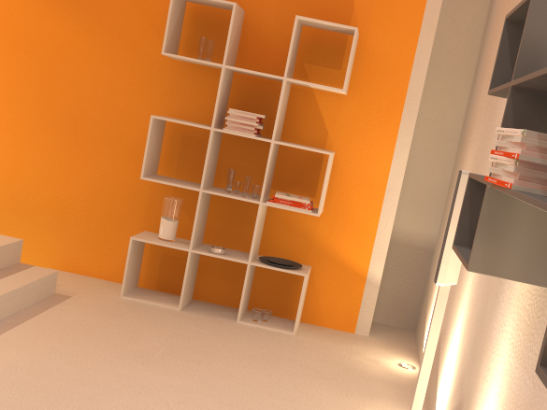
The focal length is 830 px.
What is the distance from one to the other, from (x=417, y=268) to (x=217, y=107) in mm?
1976

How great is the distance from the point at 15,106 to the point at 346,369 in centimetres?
295

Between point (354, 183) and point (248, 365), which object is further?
point (354, 183)

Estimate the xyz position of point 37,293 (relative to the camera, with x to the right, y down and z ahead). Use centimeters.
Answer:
(-140, 53, 503)

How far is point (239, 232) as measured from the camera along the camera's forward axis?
5.79 m

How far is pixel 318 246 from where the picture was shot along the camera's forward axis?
18.8 feet

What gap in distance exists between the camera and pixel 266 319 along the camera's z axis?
554cm

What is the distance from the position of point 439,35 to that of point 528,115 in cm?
388

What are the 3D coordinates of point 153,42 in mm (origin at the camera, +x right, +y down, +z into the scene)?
(-803, -1093, 5752)

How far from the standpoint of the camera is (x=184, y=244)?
560 cm

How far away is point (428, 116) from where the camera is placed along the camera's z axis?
19.9ft

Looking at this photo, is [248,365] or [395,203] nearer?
[248,365]

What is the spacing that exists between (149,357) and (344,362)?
1.24 m

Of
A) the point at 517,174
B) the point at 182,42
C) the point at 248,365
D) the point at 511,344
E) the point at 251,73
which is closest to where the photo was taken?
the point at 517,174

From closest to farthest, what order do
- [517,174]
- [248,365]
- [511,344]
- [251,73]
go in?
[517,174], [511,344], [248,365], [251,73]

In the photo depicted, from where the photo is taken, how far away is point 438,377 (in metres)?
4.28

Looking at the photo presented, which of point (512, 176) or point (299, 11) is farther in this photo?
point (299, 11)

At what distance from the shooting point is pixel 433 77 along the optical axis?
19.8 ft

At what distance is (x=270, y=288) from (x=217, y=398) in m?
1.89

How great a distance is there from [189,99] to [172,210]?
2.60 feet

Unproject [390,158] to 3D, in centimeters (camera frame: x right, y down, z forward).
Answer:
(79, -32, 562)

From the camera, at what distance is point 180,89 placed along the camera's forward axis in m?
5.76

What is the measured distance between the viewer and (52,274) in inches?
205
